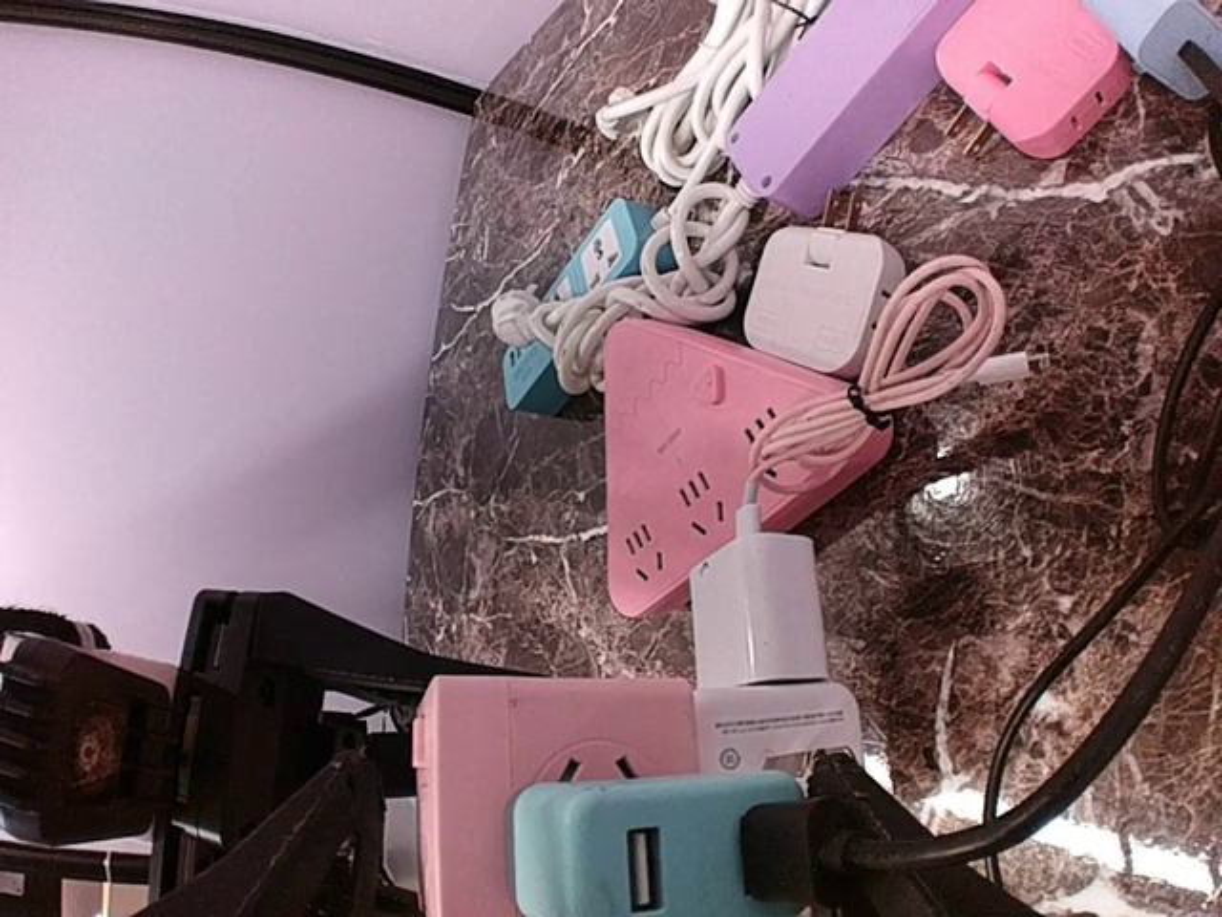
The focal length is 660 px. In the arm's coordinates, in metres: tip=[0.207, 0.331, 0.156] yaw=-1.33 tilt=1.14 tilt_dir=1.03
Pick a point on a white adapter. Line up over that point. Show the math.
White adapter: at (825, 281)
Where the gripper would land: (596, 792)
Offset right in the picture ~ -0.041 m, after correcting for the viewing angle (in raw pixels, the point is right of the landing spot)
Offset up in the picture ~ 0.150 m
Picture right, in the arm's axes = (cos(yaw), sin(yaw)) = (cos(-1.33), sin(-1.33)) = (0.238, -0.971)
Picture up, in the arm's axes = (-sin(yaw), cos(yaw)) = (0.971, 0.238)
Move = offset right * picture right + offset up * picture up = -0.041 * (0.238, -0.971) + 0.150 * (0.971, 0.238) = (0.136, 0.076) m
New position = tip + move = (0.207, 0.331) + (0.136, 0.076) = (0.343, 0.407) m
Distance to move = sqrt(0.136**2 + 0.076**2) = 0.156 m
Lined up already (within 0.02 m)? 0.156 >= 0.02, so no
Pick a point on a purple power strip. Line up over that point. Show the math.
Purple power strip: at (860, 75)
Where the gripper would land: (596, 792)
Offset right in the picture ~ 0.005 m
Offset up in the picture ~ 0.217 m
Picture right, in the arm's axes = (cos(yaw), sin(yaw)) = (cos(-1.33), sin(-1.33)) = (0.238, -0.971)
Picture up, in the arm's axes = (-sin(yaw), cos(yaw)) = (0.971, 0.238)
Move = offset right * picture right + offset up * picture up = 0.005 * (0.238, -0.971) + 0.217 * (0.971, 0.238) = (0.212, 0.047) m
New position = tip + move = (0.207, 0.331) + (0.212, 0.047) = (0.419, 0.378) m
Distance to move = sqrt(0.212**2 + 0.047**2) = 0.217 m
Lined up already (within 0.02 m)? 0.217 >= 0.02, so no
